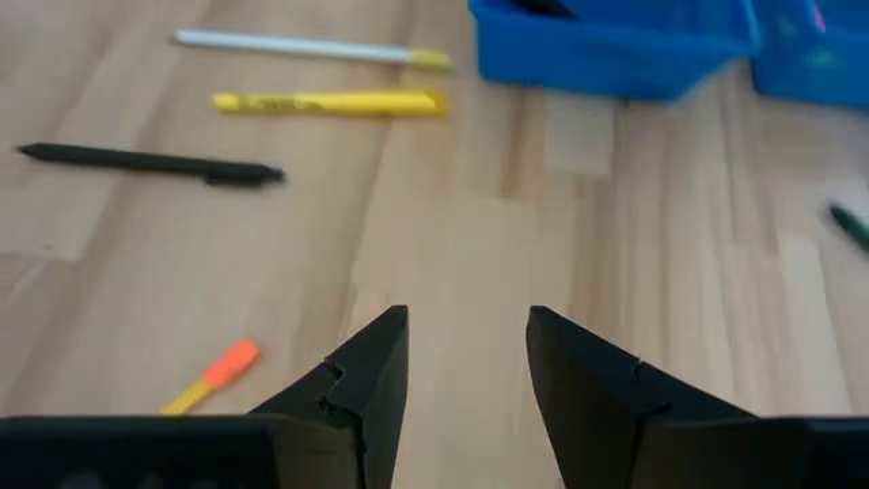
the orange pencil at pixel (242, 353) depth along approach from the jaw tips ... 8 cm
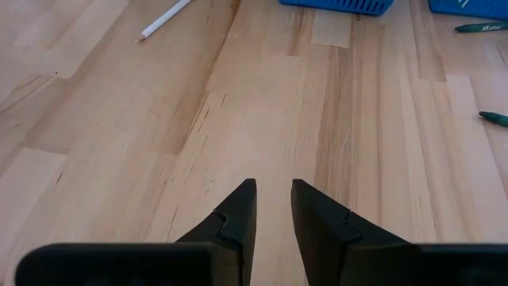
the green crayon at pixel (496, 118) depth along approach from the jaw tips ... 12 cm
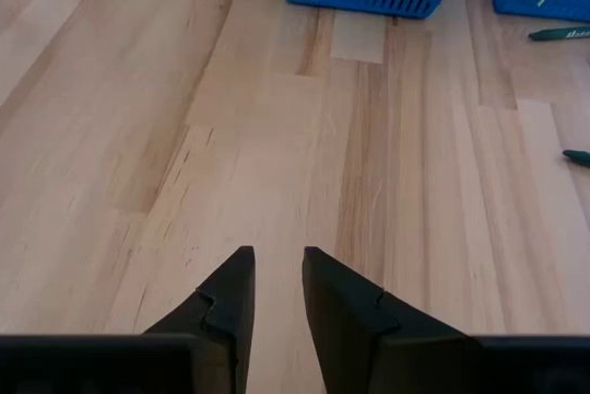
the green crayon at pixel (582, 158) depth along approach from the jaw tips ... 12 cm
